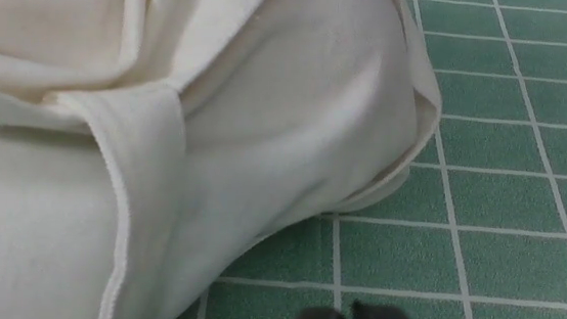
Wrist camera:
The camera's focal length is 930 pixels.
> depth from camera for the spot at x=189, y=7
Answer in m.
~0.260 m
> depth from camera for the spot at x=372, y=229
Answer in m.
~0.384 m
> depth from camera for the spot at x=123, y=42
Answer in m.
~0.258 m
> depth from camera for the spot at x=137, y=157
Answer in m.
~0.224 m
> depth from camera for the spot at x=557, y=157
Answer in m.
~0.442 m
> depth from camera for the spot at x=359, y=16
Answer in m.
~0.294 m
